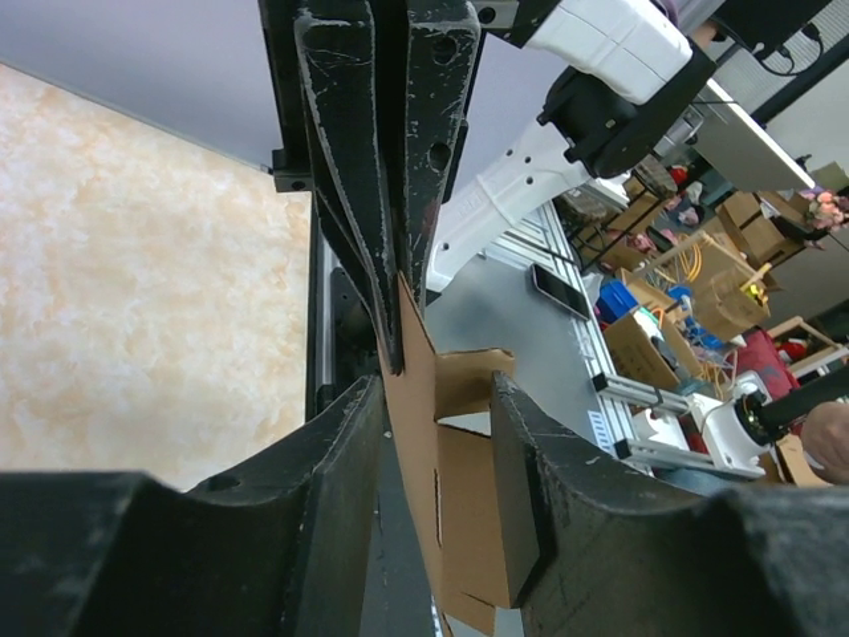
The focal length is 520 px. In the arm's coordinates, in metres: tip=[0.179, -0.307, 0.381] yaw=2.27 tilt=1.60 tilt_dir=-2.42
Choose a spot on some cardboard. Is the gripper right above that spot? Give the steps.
Cardboard: pixel (446, 461)
Going straight down, the gripper lands at: (434, 386)
Error right in the picture ≈ 0.011 m
Error up in the picture ≈ -0.015 m
Picture right, in the arm's axes = (cos(yaw), sin(yaw)) = (cos(2.27), sin(2.27)) = (-0.644, 0.765)
Picture up, in the arm's axes = (-sin(yaw), cos(yaw)) = (-0.765, -0.644)
Move = error right · picture right + error up · picture up = 0.011 · (-0.644, 0.765) + (-0.015) · (-0.765, -0.644) = (0.004, 0.018) m
Target = tip + move = (0.179, -0.307) + (0.004, 0.018) = (0.183, -0.289) m
Length of the move = √(0.004² + 0.018²) = 0.018 m
Lined up (within 0.02 m)? 0.018 < 0.02, so yes
